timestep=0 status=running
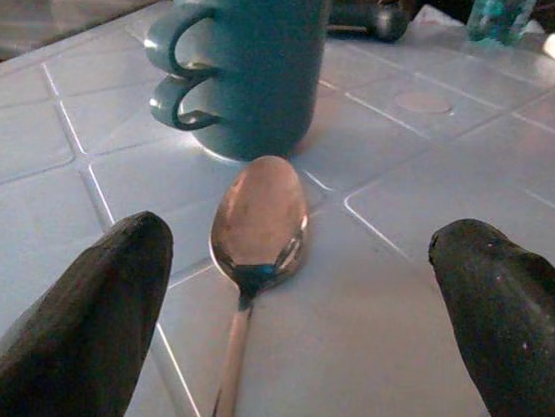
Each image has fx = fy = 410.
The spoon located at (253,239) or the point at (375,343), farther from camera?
The more distant is the spoon located at (253,239).
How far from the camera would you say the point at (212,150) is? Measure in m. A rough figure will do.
0.22 metres, roughly.
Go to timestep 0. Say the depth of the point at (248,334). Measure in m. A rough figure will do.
The camera is 0.13 metres from the point at (248,334).
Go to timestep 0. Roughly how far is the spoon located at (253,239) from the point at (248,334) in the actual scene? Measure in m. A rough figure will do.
Estimated: 0.04 metres.
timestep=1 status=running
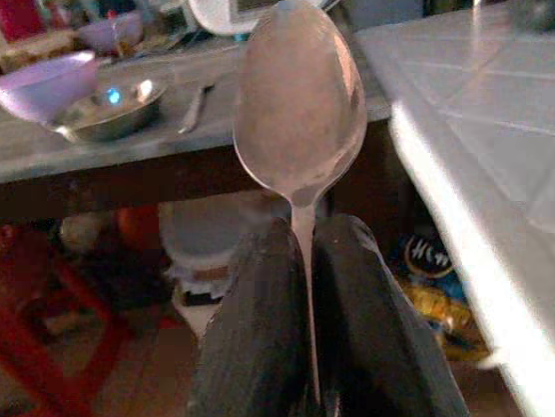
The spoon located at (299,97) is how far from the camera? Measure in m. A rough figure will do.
I'd estimate 0.12 metres.
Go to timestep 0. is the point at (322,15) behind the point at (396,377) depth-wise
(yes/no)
yes
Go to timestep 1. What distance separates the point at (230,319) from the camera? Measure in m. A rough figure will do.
Somewhere near 0.06 metres.
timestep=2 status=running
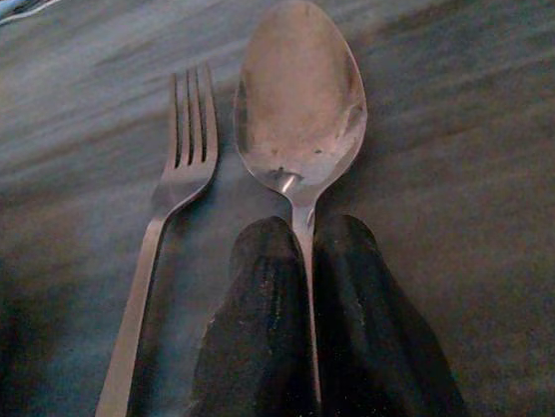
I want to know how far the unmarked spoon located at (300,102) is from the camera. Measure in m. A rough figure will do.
Roughly 0.13 metres.
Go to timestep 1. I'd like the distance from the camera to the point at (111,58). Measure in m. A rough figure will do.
Its depth is about 0.79 metres.
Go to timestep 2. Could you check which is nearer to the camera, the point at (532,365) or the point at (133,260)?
The point at (532,365).
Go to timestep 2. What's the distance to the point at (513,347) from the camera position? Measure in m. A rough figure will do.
About 0.08 metres from the camera.
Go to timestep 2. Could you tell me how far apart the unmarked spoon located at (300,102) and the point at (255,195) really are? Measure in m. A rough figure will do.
roughly 0.03 metres
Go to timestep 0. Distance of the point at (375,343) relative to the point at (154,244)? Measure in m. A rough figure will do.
0.08 metres or so.
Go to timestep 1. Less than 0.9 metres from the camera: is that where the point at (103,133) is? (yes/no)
yes
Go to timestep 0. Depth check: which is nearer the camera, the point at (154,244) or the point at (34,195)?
The point at (154,244) is closest.
